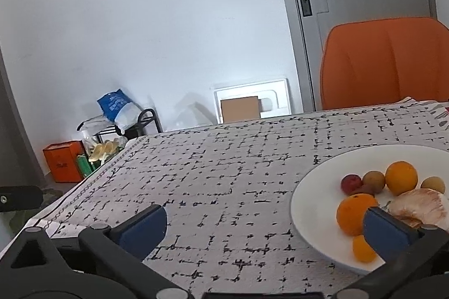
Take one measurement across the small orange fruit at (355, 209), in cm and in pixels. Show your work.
True span ≈ 4.1 cm
Edges: (343, 231), (365, 193)
Span in the image = sqrt((365 - 343)^2 + (231 - 193)^2) = 44 px
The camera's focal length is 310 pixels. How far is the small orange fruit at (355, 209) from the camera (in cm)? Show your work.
Distance from the camera = focal length * true span / span in the image = 310 * 4.1 / 44 = 28.9 cm
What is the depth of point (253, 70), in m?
1.842
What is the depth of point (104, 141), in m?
2.040
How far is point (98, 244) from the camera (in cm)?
7.4
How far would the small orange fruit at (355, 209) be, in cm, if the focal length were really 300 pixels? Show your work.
Distance from the camera = focal length * true span / span in the image = 300 * 4.1 / 44 = 28.0 cm
